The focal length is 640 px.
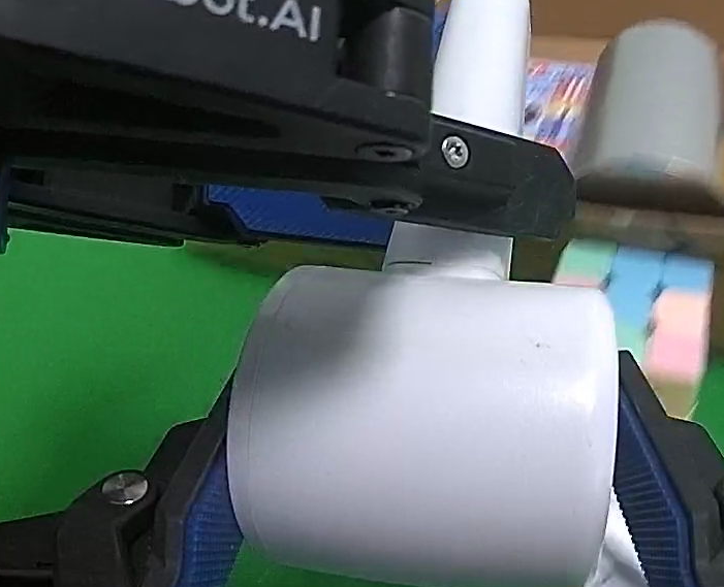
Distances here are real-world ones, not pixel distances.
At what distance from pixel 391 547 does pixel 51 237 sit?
0.40 meters

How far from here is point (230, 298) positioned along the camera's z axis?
0.34 metres

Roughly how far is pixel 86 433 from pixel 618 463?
26.0cm

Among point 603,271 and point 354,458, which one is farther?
point 603,271

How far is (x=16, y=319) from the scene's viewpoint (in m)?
0.36

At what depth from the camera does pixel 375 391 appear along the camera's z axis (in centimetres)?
9.4

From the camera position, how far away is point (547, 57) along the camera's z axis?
506mm

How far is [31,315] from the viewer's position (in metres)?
0.36

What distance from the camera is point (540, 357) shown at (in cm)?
9.3

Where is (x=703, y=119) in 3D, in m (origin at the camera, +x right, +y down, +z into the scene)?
(0.153, -0.075, 0.251)

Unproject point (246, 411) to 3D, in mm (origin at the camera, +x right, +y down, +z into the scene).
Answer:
(-18, 18, 95)

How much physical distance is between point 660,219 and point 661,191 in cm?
1.3

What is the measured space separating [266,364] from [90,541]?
3.9cm

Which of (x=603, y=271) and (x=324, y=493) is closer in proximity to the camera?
(x=324, y=493)

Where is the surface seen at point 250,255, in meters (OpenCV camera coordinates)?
(-0.061, -0.020, 0.349)

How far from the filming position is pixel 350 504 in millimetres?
94

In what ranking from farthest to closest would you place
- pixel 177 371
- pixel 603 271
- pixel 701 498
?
1. pixel 177 371
2. pixel 603 271
3. pixel 701 498

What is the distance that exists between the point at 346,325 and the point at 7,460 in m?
0.26

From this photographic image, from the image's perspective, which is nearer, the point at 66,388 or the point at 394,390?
the point at 394,390

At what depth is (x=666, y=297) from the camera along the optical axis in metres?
0.21

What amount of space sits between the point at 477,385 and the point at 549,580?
3.6cm

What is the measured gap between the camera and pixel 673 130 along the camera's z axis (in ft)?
0.79

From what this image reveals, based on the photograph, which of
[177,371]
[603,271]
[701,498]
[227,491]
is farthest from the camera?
[177,371]
